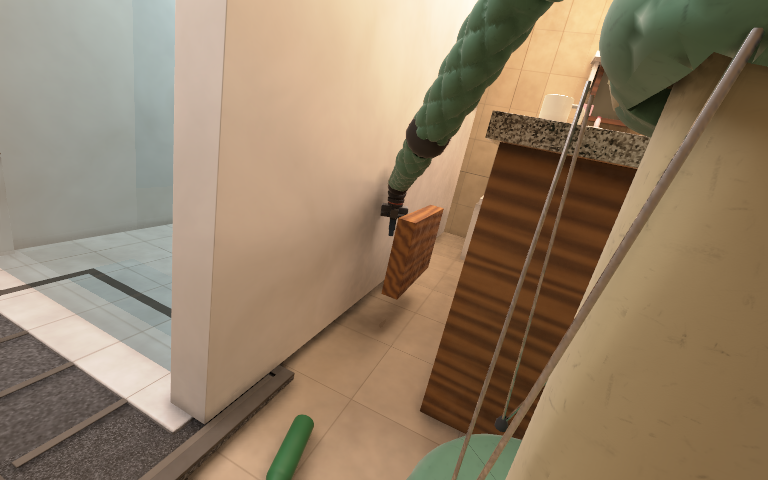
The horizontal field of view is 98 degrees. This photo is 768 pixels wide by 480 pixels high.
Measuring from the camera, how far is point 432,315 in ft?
5.348

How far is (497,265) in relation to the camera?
2.791 feet

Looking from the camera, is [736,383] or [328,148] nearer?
[736,383]

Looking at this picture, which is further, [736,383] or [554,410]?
[554,410]

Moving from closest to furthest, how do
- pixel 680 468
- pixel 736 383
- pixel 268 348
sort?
pixel 736 383, pixel 680 468, pixel 268 348

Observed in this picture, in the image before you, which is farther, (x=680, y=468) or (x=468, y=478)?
(x=468, y=478)

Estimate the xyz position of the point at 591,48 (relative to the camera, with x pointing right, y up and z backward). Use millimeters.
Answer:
(1582, 1460, -2540)

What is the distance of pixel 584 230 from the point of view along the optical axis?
0.759m

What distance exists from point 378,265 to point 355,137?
74.7 cm

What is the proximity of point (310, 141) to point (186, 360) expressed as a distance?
0.603m

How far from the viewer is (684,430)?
0.238 meters

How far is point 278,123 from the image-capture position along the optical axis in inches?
28.59

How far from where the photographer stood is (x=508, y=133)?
0.734 m

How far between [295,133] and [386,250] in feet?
3.214

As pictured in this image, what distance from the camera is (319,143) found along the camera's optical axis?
0.887m

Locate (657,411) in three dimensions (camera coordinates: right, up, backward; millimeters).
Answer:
(201, -126, -245)

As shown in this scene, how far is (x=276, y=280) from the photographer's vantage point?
0.896 meters

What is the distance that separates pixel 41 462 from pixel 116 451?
12.2cm

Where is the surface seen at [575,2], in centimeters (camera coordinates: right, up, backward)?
(144.9, 179.7, -252.1)

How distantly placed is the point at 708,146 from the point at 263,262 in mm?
799

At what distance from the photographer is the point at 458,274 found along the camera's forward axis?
2.238 metres

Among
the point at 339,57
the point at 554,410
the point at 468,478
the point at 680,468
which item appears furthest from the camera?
the point at 339,57

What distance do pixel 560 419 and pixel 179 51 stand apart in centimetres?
78.3
